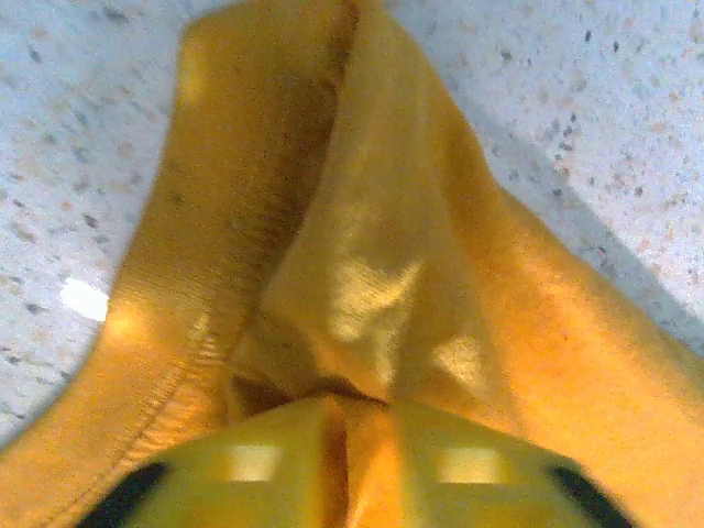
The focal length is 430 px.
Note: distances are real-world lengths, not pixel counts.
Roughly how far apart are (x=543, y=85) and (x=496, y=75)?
0.036ft

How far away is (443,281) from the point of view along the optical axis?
3.71 inches

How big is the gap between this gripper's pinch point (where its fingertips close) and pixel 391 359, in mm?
15

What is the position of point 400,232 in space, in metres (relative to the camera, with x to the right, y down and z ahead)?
(0.010, -0.006, 0.088)

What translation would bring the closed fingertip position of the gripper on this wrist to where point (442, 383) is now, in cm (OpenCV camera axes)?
(2.0, -0.6, 0.7)

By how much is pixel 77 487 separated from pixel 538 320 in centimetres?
11.9

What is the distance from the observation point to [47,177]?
82 mm

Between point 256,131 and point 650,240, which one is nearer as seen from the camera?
point 256,131

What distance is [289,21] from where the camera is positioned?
0.256ft

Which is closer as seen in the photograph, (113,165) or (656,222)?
(113,165)

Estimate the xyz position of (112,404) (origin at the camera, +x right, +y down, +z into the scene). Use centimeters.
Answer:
(-5.5, 3.3, 9.8)

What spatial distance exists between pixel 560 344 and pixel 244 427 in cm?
7.8

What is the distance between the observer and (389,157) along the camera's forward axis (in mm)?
83

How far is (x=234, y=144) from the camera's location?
8.5cm

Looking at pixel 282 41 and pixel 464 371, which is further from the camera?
pixel 464 371

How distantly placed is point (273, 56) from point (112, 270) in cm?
5.5

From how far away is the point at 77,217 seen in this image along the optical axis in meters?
0.086

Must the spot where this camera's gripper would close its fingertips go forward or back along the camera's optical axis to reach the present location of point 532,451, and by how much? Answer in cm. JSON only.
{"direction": "back", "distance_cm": 2.6}

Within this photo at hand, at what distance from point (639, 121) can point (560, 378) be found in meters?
0.065

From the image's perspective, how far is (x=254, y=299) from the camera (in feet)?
0.314

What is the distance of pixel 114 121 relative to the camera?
81 millimetres

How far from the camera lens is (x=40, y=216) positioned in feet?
0.278

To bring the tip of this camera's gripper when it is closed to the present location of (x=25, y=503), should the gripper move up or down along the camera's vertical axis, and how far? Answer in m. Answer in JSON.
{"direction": "down", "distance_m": 0.024}

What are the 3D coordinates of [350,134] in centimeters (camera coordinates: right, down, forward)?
(0.0, -2.4, 8.1)

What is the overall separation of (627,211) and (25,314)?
140mm
